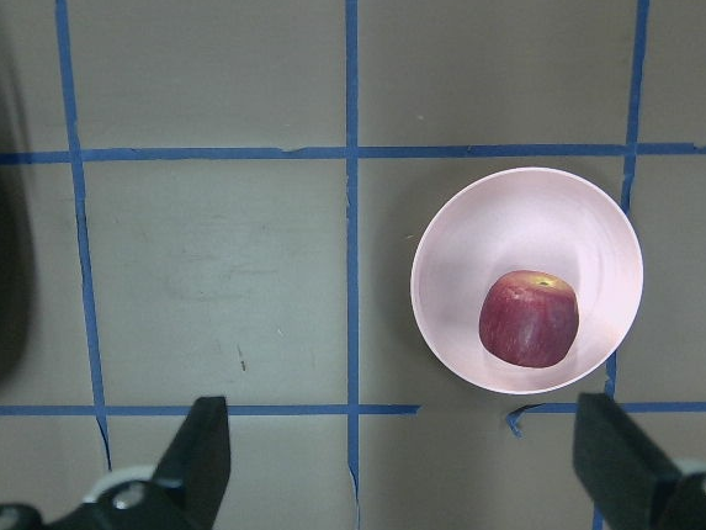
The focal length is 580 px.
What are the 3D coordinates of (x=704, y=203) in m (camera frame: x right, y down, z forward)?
(0.306, -0.053, 0.499)

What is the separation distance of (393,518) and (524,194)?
1.097 feet

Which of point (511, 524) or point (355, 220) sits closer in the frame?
point (355, 220)

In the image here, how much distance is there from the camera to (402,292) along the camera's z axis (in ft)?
1.701

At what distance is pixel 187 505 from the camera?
11.1cm

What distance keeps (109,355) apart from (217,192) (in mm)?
184

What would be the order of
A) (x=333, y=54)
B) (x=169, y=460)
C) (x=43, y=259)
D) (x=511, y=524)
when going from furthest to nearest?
(x=511, y=524)
(x=43, y=259)
(x=333, y=54)
(x=169, y=460)

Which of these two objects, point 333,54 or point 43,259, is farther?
point 43,259

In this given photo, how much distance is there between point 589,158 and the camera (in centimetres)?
49.3

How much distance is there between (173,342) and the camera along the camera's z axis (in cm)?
53.0

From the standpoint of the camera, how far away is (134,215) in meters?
0.508

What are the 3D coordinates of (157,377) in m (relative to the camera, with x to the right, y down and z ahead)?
(-0.182, 0.105, 0.537)

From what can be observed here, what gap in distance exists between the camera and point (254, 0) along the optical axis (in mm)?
473

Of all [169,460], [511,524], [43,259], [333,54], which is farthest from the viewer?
[511,524]

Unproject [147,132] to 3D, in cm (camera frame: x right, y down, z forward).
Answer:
(-17.5, -11.3, 49.4)

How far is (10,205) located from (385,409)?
0.381m

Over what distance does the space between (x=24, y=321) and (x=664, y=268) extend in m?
0.580

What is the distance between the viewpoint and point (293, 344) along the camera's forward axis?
0.529 meters

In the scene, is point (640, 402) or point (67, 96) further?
point (640, 402)

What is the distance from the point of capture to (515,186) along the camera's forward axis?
1.587ft

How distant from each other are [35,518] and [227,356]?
0.443 m

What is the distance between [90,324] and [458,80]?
0.391 m

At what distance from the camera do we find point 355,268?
515 mm
